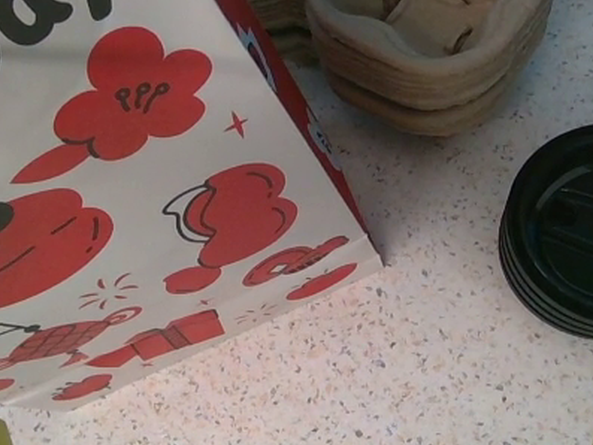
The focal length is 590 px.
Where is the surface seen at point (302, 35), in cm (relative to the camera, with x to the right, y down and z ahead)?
(0.3, -10.5, 33.0)

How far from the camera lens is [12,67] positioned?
121 mm

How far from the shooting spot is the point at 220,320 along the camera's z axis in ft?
0.981

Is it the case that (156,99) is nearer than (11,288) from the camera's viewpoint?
Yes

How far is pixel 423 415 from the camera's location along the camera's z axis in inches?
11.35

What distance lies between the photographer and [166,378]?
13.22 inches

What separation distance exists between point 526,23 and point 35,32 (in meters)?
0.213

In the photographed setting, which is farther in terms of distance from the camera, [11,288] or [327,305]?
[327,305]

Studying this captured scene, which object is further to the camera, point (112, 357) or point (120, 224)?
point (112, 357)

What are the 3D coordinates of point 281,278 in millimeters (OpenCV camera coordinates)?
(-7, 27, 278)

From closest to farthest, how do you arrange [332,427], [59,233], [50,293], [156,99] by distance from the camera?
[156,99] < [59,233] < [50,293] < [332,427]

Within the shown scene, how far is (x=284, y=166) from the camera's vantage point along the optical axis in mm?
194

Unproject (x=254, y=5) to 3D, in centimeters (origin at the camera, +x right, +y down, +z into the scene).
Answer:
(-2.2, -11.4, 30.8)

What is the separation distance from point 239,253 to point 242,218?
1.09 inches

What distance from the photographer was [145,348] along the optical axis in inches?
11.56

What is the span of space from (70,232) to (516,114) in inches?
10.13

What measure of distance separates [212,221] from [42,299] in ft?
0.217

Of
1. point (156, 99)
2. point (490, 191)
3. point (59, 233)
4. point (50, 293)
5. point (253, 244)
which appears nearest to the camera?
point (156, 99)

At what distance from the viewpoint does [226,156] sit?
0.177 metres

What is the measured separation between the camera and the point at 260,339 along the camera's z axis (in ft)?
1.076

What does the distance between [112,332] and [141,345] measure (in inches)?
1.22

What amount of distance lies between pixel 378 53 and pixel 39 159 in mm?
165

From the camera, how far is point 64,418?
34.5 centimetres
